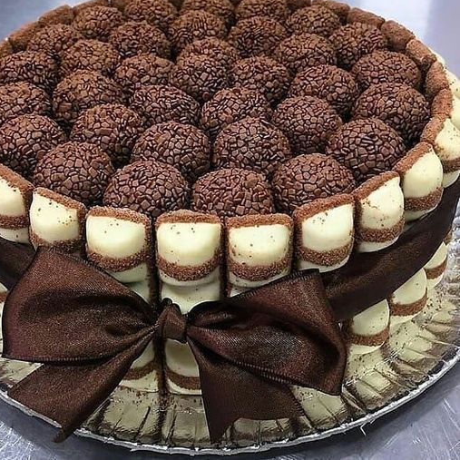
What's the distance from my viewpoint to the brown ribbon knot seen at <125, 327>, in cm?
around 47.7 cm

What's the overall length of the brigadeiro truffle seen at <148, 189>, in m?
around 0.030 m

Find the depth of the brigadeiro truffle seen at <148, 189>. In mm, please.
around 480 mm

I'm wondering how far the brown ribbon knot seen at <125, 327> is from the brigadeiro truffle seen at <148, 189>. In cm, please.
around 5.1 cm

